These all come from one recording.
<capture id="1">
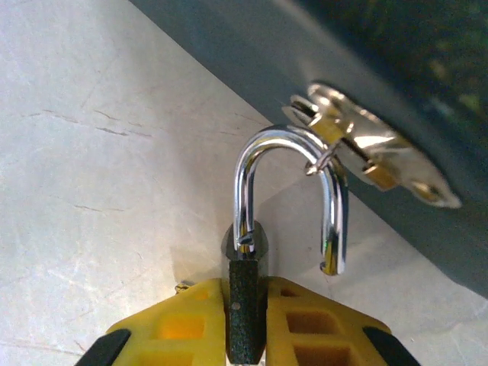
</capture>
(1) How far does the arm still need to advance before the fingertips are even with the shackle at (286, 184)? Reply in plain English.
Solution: Around 2.3cm to go.
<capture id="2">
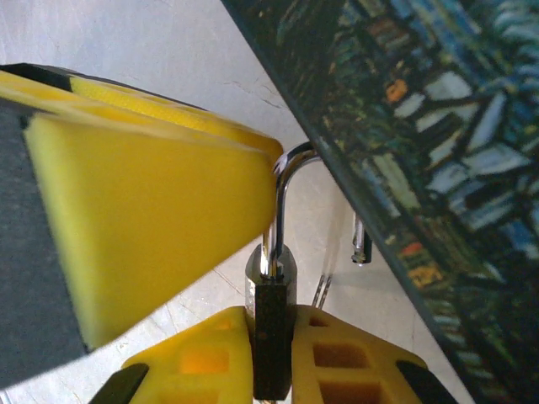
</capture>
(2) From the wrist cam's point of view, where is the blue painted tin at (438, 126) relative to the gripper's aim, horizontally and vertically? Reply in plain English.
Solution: The move is 1.9cm right and 6.3cm up.
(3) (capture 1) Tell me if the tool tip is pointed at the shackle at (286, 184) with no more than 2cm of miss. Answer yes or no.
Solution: No.
